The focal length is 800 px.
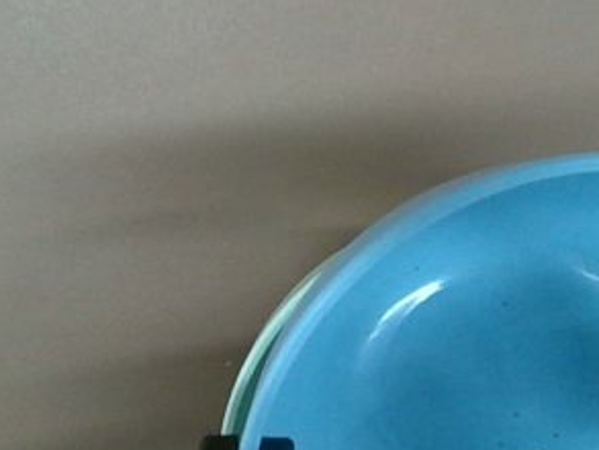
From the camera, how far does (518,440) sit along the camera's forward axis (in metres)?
0.197

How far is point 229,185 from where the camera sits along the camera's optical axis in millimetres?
244

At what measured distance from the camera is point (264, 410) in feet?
0.487

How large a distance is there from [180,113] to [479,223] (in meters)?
0.103

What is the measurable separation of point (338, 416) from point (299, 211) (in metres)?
0.079

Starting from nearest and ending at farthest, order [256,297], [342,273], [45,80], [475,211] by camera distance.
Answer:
[342,273]
[475,211]
[45,80]
[256,297]

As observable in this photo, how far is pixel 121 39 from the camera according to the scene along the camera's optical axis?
23.1 centimetres

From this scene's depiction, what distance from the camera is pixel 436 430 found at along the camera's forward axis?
0.195 m

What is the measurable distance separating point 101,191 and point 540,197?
0.433 feet

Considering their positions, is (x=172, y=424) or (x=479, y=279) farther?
(x=172, y=424)

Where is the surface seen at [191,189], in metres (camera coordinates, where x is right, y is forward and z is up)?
(-0.033, 0.243, 0.011)

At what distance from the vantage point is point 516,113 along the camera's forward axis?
24.9cm

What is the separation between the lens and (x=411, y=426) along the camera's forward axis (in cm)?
19.4

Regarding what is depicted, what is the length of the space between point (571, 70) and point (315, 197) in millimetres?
90

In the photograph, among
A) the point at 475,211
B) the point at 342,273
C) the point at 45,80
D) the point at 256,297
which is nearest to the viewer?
the point at 342,273

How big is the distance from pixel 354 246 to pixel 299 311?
17mm

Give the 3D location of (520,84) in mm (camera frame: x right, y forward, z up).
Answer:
(69, 247, 44)

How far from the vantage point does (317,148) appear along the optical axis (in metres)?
0.244

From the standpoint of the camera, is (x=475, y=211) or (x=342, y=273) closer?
(x=342, y=273)

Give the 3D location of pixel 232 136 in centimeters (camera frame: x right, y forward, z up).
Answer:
(-2.1, 24.1, 2.7)

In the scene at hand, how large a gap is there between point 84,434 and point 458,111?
0.157m

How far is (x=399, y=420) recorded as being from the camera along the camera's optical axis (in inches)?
7.60

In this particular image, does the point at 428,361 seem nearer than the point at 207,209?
Yes
